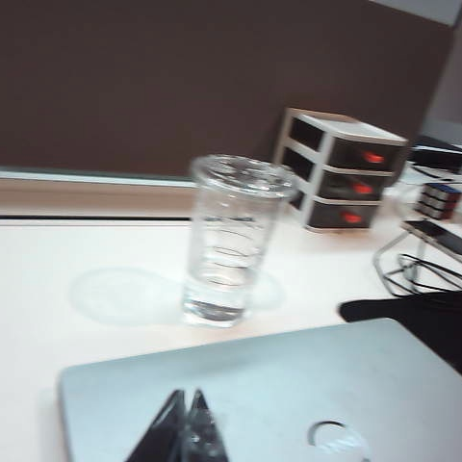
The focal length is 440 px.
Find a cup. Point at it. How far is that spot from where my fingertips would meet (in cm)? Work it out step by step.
Where the fingertips would meet: pixel (187, 407), depth ≈ 9.5 cm
Cup: pixel (243, 192), depth ≈ 34.5 cm
Ahead = object depth - fingertip depth = 34.5 - 9.5 = 25.0 cm
Right of the fingertips ≈ 1.9 cm
Down from the fingertips ≈ -6.9 cm
Straight-line distance = sqrt(ahead^2 + right^2 + down^2) = sqrt(25.0^2 + 1.9^2 + (-6.9)^2) = 26.0 cm
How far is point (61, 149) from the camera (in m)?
0.642
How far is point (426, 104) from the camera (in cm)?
86.5
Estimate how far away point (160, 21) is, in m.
0.605
